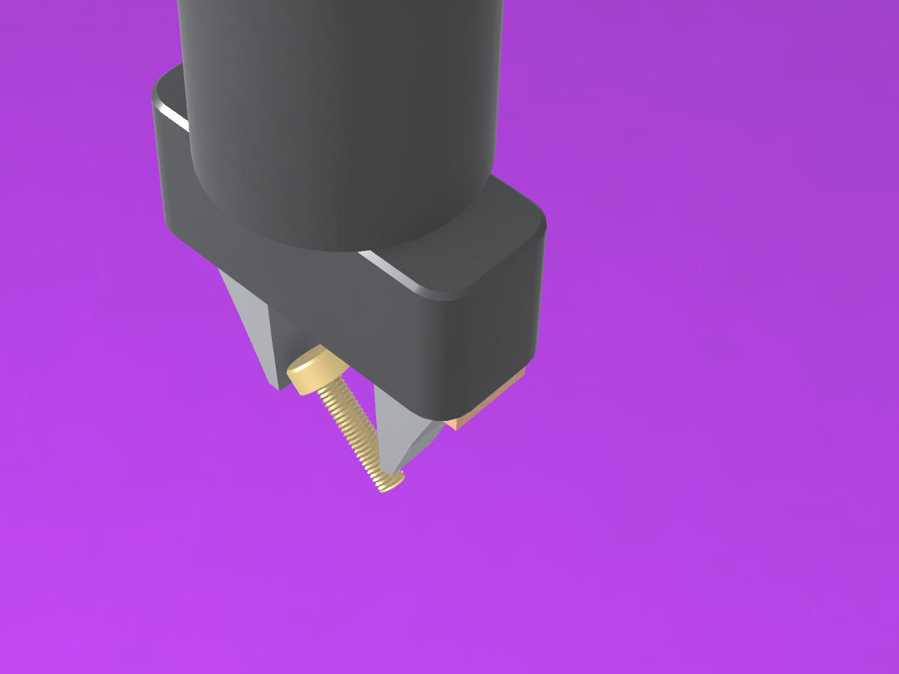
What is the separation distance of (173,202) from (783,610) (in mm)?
1399

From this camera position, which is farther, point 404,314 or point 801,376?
point 801,376

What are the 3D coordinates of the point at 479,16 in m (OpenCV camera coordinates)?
(0.006, -0.063, 0.430)

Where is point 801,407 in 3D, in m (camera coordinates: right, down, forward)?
(0.321, 0.064, 1.991)

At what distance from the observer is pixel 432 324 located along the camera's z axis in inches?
18.20

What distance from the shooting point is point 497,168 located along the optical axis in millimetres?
2197

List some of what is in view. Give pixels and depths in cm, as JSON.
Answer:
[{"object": "bolt", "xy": [343, 407], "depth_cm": 54.9}]

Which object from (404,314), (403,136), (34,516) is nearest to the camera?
(403,136)

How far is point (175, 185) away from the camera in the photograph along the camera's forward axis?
50.7 cm

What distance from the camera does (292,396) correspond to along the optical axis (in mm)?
1997

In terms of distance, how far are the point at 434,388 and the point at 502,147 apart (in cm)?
175.3

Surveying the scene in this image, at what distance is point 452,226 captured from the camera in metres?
0.469

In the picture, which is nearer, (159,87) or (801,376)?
(159,87)

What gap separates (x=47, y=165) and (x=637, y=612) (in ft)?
2.563

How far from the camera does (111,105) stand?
88.83 inches

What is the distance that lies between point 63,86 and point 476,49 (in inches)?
74.65

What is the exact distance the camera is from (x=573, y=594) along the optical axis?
6.080 feet

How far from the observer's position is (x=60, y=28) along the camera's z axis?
7.667 feet
